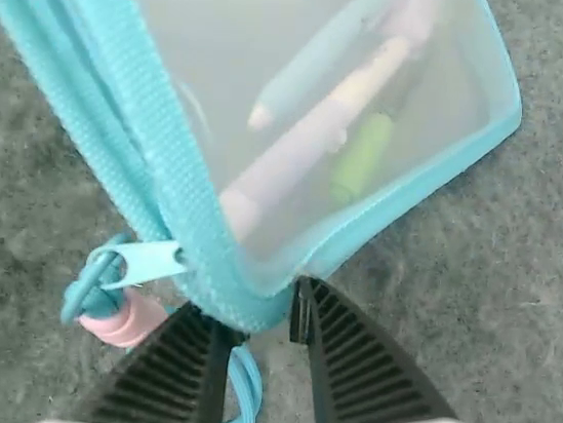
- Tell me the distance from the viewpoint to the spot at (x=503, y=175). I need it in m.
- The spot at (x=503, y=175) sits about 0.230 m away.
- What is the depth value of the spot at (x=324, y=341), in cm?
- Somewhere near 10.6 cm.
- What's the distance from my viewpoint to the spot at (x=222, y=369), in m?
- Somewhere near 0.105 m.
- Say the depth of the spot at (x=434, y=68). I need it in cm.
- 20.7 cm from the camera.
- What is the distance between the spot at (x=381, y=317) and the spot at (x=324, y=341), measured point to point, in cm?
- Just about 11.3 cm.
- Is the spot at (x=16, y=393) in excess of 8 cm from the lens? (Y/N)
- Y
